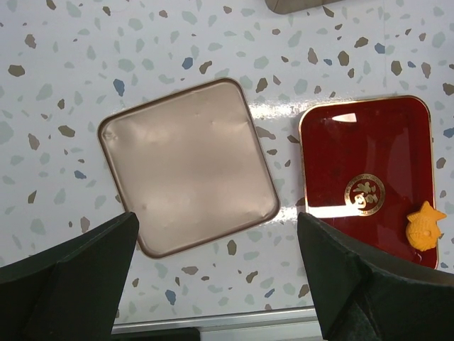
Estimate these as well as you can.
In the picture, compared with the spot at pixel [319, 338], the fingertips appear higher.
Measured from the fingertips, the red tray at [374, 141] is 29 cm away.
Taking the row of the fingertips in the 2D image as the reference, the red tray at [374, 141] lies above it.
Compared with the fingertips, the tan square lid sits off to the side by 5 cm to the left.
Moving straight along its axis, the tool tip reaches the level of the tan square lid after 17 cm.
